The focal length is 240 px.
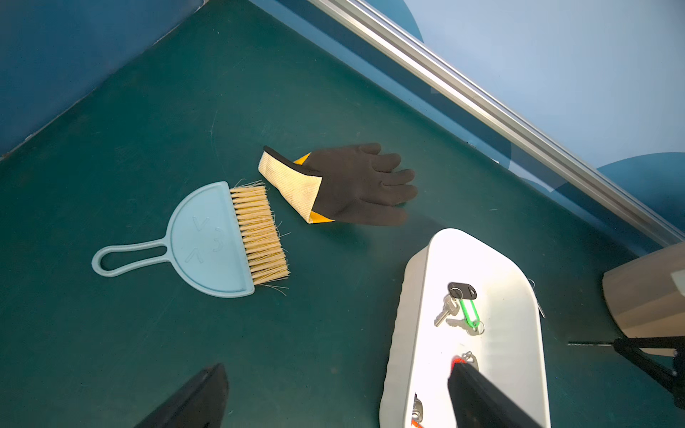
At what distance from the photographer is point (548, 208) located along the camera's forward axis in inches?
19.04

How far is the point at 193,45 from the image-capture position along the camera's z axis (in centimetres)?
32.0

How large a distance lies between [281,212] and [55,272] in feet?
0.62

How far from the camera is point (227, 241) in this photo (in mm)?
240

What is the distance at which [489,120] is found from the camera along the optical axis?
40.9 cm

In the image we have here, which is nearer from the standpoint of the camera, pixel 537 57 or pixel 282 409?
pixel 282 409

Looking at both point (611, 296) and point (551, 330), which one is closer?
point (551, 330)

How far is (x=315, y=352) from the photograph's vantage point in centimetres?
23.8

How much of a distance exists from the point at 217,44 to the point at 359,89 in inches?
8.61

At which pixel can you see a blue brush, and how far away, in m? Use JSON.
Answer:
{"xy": [219, 240], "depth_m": 0.238}

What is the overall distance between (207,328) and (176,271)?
0.181 ft

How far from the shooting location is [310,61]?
0.39 meters

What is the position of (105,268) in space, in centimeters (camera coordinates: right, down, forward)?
(-19.8, 3.2, 20.3)

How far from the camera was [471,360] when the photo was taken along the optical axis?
29.3 centimetres

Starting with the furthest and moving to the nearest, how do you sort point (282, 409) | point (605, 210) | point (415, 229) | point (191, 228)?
point (605, 210), point (415, 229), point (191, 228), point (282, 409)

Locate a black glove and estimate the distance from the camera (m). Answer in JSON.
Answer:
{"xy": [363, 185], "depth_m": 0.311}

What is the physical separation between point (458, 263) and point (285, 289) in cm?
22.4

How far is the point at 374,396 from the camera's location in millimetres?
243

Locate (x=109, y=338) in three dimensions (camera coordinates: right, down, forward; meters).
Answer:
(-0.182, 0.082, 0.189)
